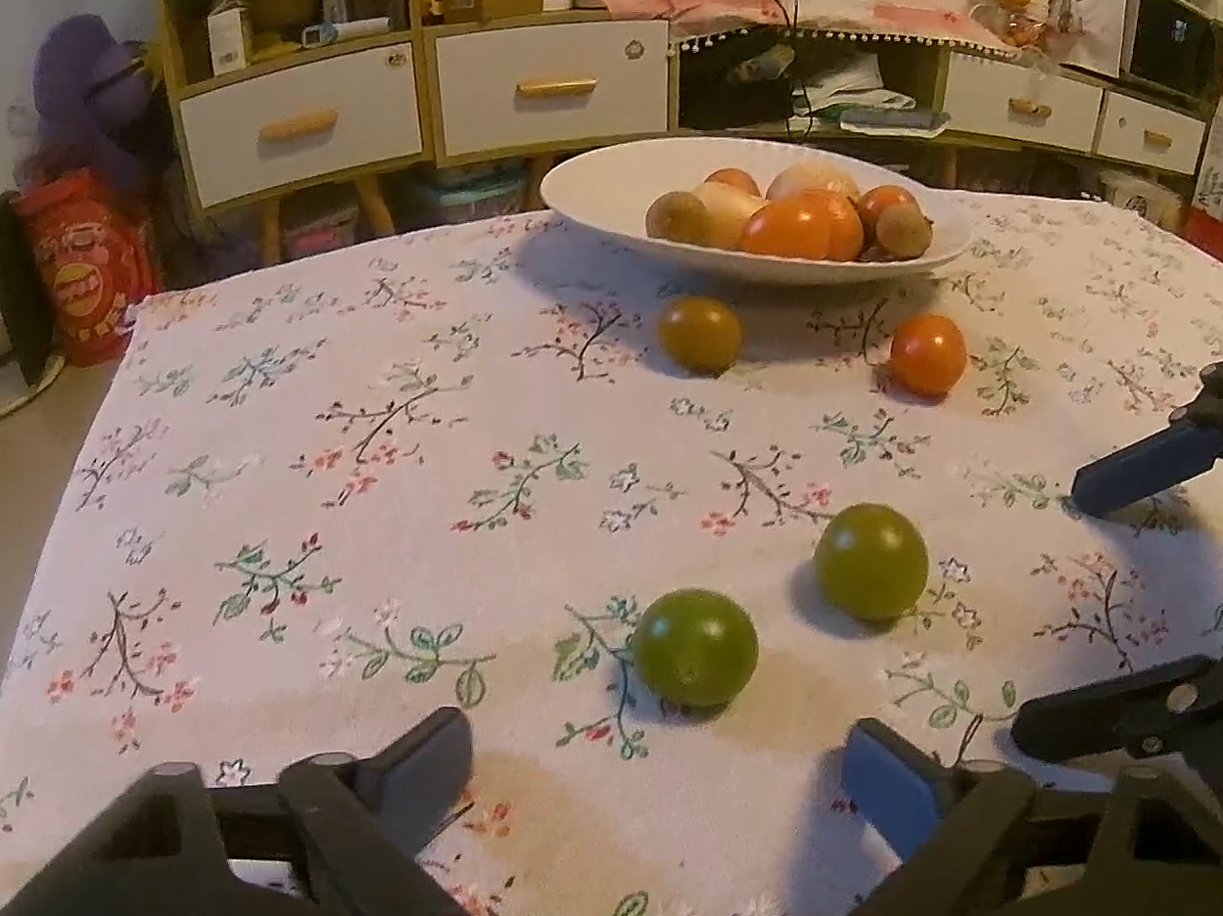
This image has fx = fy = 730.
[request] Is the white plate seen at (x=607, y=190) sitting left or right of the orange tomato seen at (x=927, y=362) in the photo?
[reply] Left.
[request] In the wrist camera image, does the floral cloth seen at (x=373, y=485) need to be moved right or left to be at the white plate seen at (x=607, y=190)?
[reply] Right.
[request] Judging by depth from the camera, is the orange tomato seen at (x=927, y=362) farther or closer than the green tomato seen at (x=693, y=640)?
[reply] Farther.
[request] Moving the green tomato seen at (x=693, y=640) horizontally to reach the floral cloth seen at (x=373, y=485): right or left?
[reply] Left.
[request] In the image, does the white plate seen at (x=607, y=190) appear up or down from the orange tomato seen at (x=927, y=362)?
[reply] Up.
[request] Does the green tomato seen at (x=693, y=640) come in wider than 0.5 inches?
[reply] Yes.
